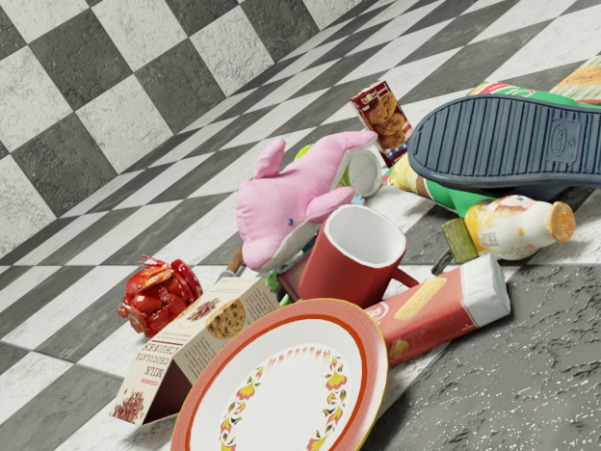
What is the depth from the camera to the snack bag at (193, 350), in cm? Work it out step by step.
Edges: (259, 277), (120, 420)
Actual span across the view: about 22.5 cm
Apparent span = sqrt((259 - 120)^2 + (420 - 277)^2) = 199 px
Focal length: about 880 px
Depth = focal length * actual span / apparent span = 880 * 22.5 / 199 = 99.5 cm
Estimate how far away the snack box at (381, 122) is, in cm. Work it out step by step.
Edges: (366, 87), (403, 154)
Actual span across the view: about 10.7 cm
Apparent span = sqrt((403 - 366)^2 + (154 - 87)^2) = 77 px
Depth = focal length * actual span / apparent span = 880 * 10.7 / 77 = 122.3 cm
